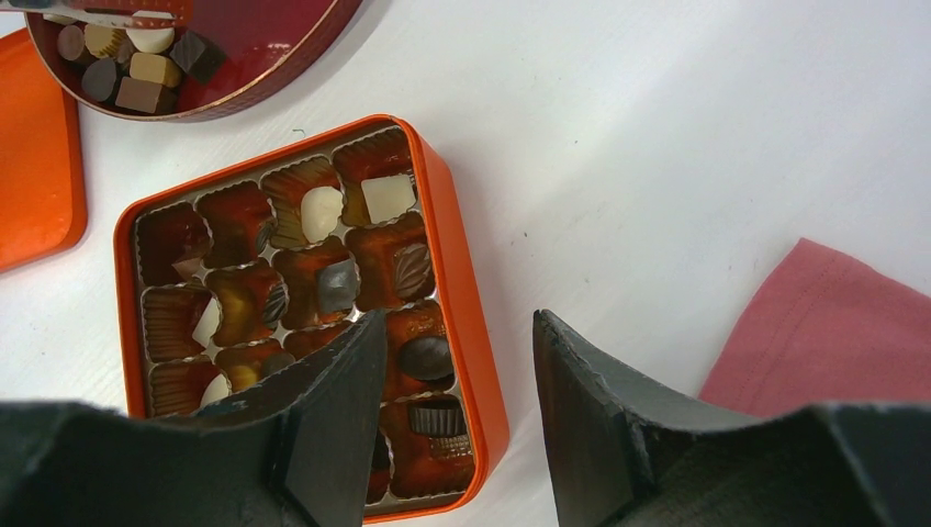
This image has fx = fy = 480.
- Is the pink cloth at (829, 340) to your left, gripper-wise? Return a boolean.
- false
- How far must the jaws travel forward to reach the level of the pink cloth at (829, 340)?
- About 2.7 centimeters.
